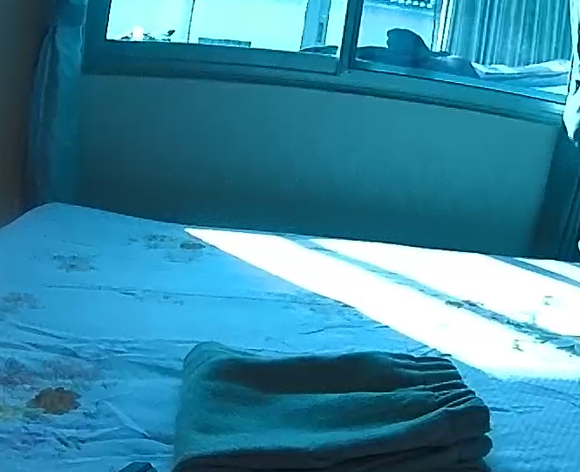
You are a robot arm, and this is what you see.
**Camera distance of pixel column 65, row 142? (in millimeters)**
Approx. 1872 mm

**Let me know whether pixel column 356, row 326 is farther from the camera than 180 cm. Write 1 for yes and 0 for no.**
0

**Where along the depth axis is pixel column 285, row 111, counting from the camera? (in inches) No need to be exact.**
Approx. 78 in

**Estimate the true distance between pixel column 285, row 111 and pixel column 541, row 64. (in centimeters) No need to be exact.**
Approx. 102 cm

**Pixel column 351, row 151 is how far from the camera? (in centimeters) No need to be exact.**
Approx. 200 cm

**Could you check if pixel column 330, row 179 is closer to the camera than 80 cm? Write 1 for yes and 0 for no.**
0

